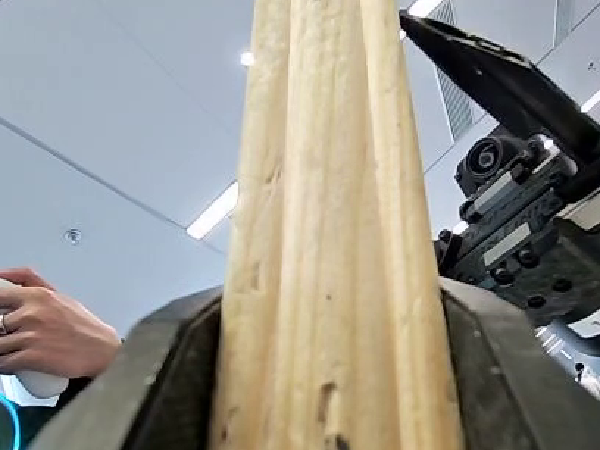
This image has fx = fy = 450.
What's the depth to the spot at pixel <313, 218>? 90 mm
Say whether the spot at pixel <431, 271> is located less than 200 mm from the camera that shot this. yes
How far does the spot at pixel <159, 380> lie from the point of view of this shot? 67 mm
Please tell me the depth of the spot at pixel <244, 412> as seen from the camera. 77 mm
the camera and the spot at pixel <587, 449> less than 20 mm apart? no
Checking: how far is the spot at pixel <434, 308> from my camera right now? 80 mm
